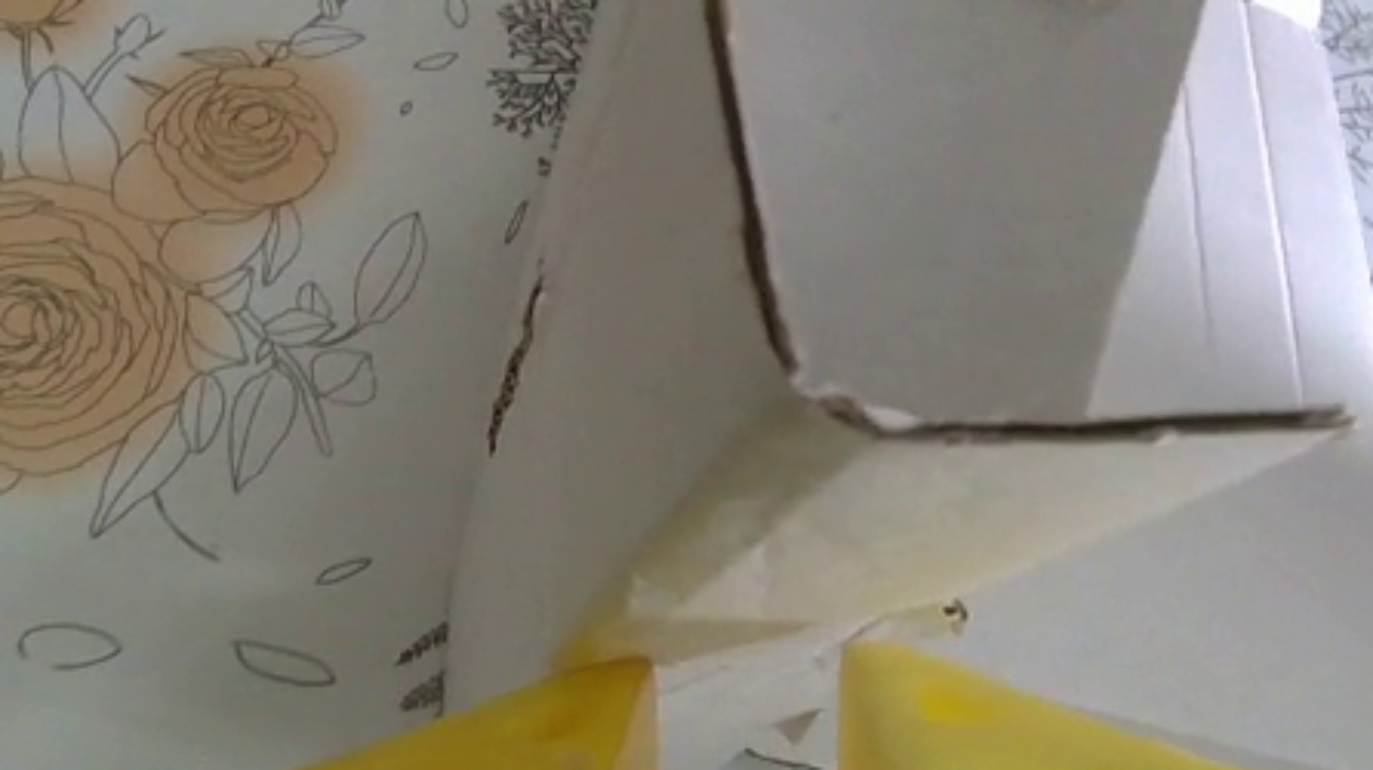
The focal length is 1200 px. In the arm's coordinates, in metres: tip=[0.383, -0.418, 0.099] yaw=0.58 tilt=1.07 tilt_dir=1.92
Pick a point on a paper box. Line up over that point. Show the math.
Paper box: at (965, 146)
Going straight down, the gripper lands at: (750, 709)
Gap right in the image ≈ -0.008 m, after correcting for the viewing angle (in raw pixels, the point is right of the landing spot)
Gap up in the image ≈ 0.017 m
Image right, in the arm's axes = (cos(yaw), sin(yaw)) = (cos(0.58), sin(0.58)) = (0.836, 0.548)
Image up, in the arm's axes = (-sin(yaw), cos(yaw)) = (-0.548, 0.836)
Move = gap right · image right + gap up · image up = -0.008 · (0.836, 0.548) + 0.017 · (-0.548, 0.836) = (-0.016, 0.010) m
New position = tip + move = (0.383, -0.418) + (-0.016, 0.010) = (0.367, -0.408) m
Distance to move = √((-0.016)² + 0.010²) = 0.019 m
Lined up before the move (within 0.02 m)? 0.019 < 0.02, so yes
